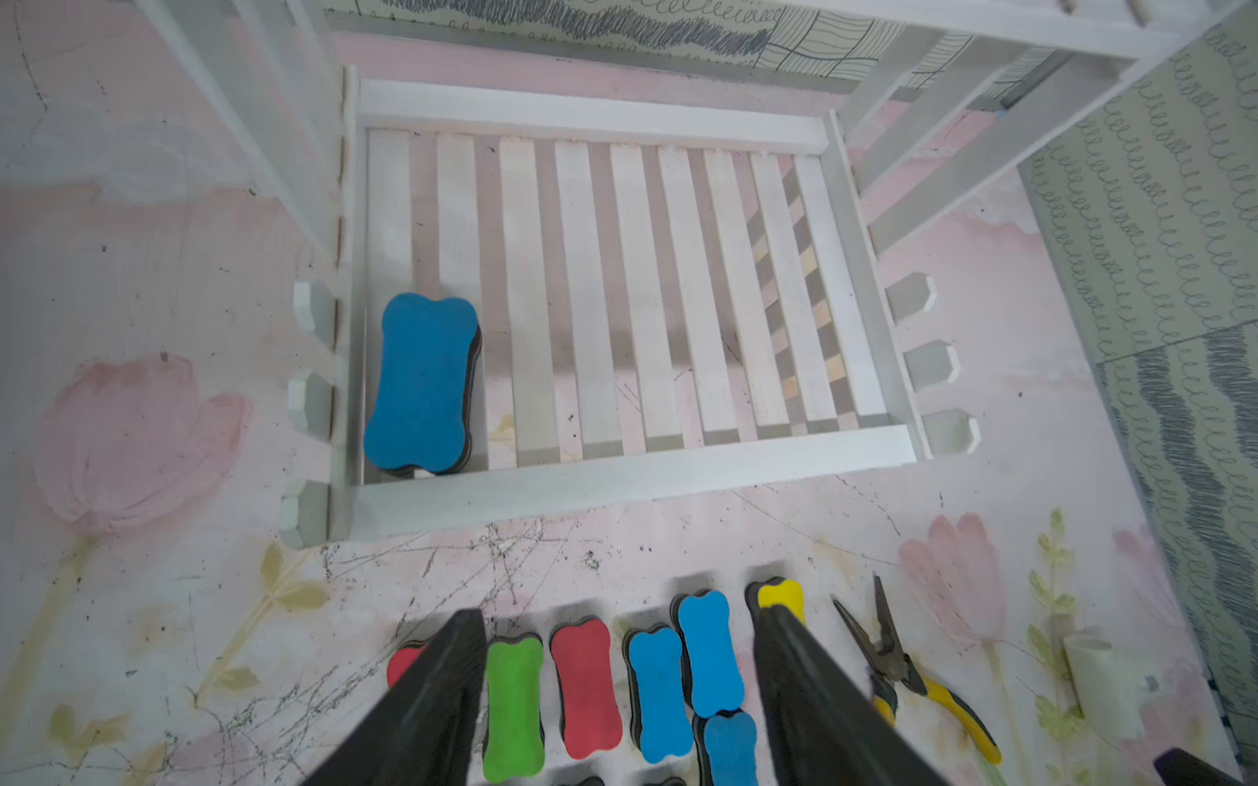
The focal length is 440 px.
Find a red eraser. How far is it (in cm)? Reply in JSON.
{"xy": [591, 727], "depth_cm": 28.1}
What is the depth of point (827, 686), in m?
0.070
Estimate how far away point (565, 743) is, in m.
0.276
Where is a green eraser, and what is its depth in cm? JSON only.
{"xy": [513, 667], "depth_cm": 27.8}
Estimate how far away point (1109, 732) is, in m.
0.361
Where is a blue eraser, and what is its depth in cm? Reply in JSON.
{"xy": [417, 435], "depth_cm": 17.6}
